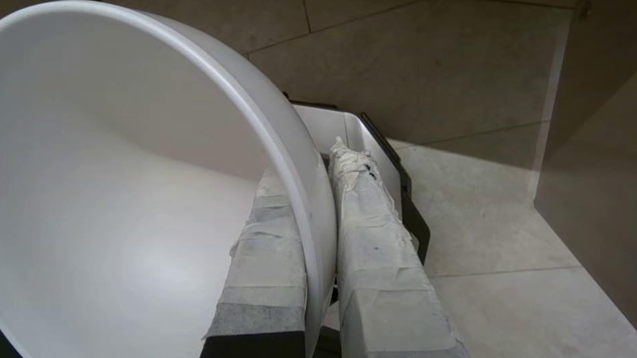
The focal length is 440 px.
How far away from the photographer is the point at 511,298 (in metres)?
1.101

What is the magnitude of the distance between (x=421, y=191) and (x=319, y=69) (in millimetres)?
415

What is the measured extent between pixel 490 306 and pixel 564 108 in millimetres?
510

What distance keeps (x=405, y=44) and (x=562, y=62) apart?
34.1cm

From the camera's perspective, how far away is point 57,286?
0.145 metres

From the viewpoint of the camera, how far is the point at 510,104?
1.041 metres

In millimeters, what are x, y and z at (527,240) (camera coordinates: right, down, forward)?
(490, 146, 1071)

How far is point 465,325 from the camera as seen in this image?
3.751 feet

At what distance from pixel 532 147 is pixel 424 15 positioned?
0.398 metres

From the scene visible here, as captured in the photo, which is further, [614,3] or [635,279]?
[614,3]

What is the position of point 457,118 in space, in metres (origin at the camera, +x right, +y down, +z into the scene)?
(0.330, -0.145, 1.084)

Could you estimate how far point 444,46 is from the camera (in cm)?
106.8

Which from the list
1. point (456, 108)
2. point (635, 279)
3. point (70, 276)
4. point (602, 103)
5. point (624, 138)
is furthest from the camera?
point (456, 108)

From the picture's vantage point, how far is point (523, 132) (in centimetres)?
104.2

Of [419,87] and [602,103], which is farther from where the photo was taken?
[419,87]

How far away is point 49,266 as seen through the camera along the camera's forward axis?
14.5cm

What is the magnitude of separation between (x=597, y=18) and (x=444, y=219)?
540 millimetres

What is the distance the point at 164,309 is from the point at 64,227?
46 millimetres

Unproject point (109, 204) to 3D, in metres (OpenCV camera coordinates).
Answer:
(-0.076, 0.009, 0.153)

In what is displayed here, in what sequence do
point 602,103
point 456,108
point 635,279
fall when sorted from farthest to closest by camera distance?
point 456,108, point 602,103, point 635,279

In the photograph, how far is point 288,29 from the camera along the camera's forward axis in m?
1.186

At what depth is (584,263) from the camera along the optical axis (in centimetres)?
60.8

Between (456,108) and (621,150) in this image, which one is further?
(456,108)
